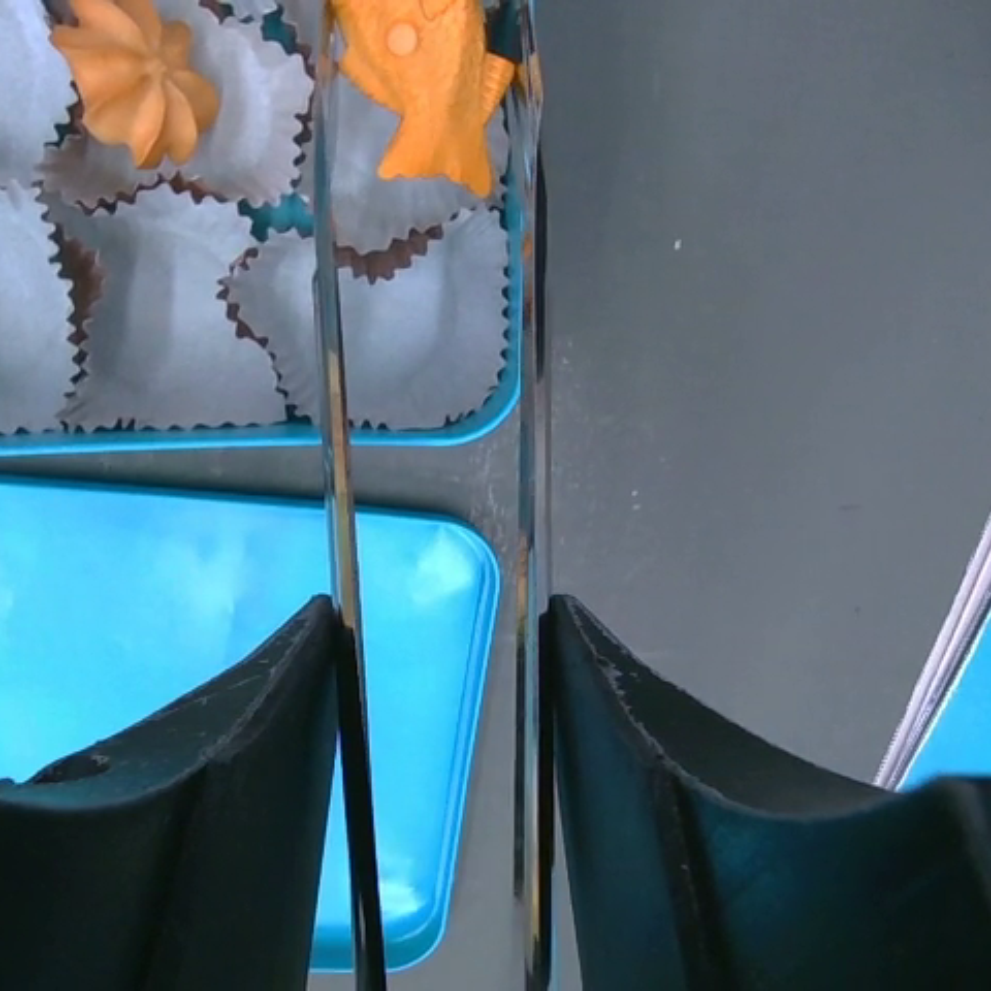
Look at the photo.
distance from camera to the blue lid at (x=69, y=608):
266 mm.
